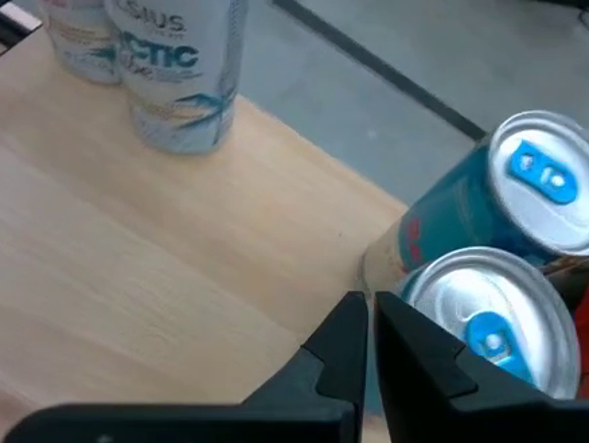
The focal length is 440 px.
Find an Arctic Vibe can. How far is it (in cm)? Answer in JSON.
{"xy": [179, 41], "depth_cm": 16.6}
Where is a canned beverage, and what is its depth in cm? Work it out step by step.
Location: (480, 291)
Edge pixels: (437, 260), (578, 365)
Span in pixels = √((578 − 437)² + (365 − 260)²) = 176 px
Actual span ≈ 5.0 cm
Depth = focal length × actual span / span in pixels = 440 × 5.0 / 176 = 12.5 cm
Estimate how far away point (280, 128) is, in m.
0.272
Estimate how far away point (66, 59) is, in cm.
23.5
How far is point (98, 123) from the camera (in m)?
0.242
